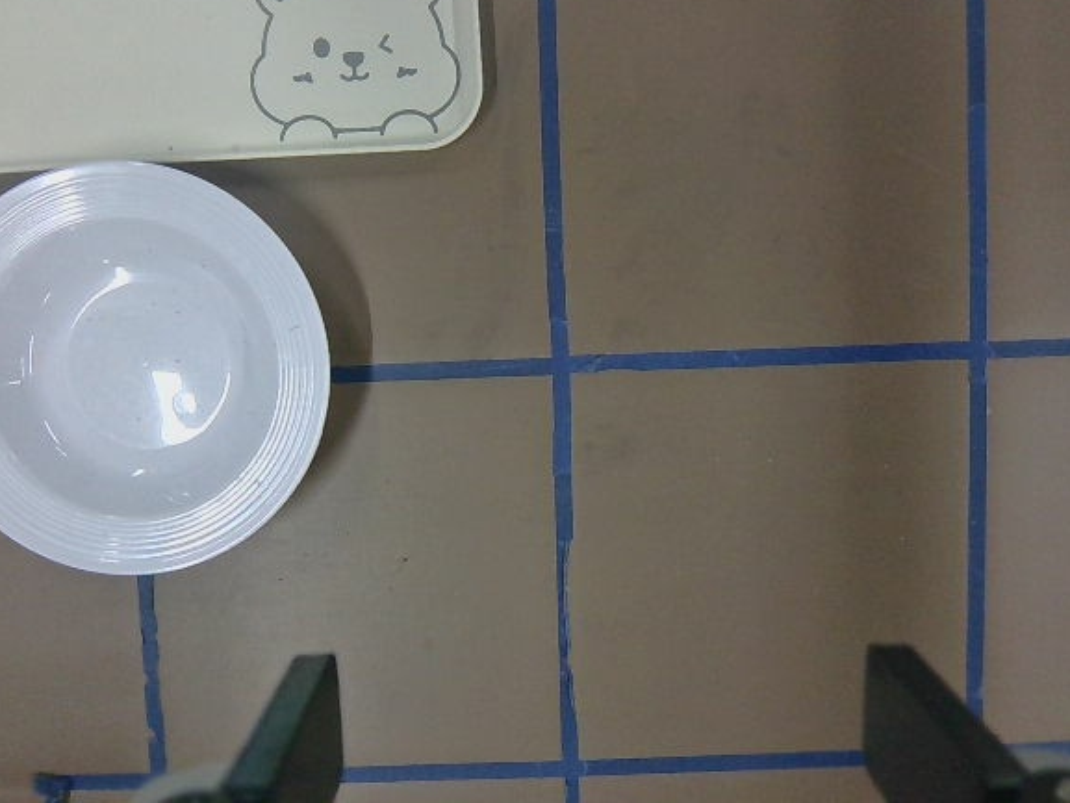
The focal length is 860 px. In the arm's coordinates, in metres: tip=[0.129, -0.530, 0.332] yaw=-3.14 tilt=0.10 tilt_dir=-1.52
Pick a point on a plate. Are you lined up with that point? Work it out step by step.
Plate: at (134, 358)
Where the gripper would land: (559, 452)
Gap right in the image ≈ -0.240 m
Gap up in the image ≈ 0.058 m
Image right, in the arm's axes = (cos(yaw), sin(yaw)) = (cos(-3.14), sin(-3.14)) = (-1.000, -0.002)
Image up, in the arm's axes = (-sin(yaw), cos(yaw)) = (0.002, -1.000)
Move = gap right * image right + gap up * image up = -0.240 * (-1.000, -0.002) + 0.058 * (0.002, -1.000) = (0.240, -0.058) m
Goal = tip + move = (0.129, -0.530) + (0.240, -0.058) = (0.369, -0.588) m
Length of the move = sqrt(0.240^2 + (-0.058)^2) = 0.247 m
Lined up (within 0.02 m)? 0.247 >= 0.02, so no
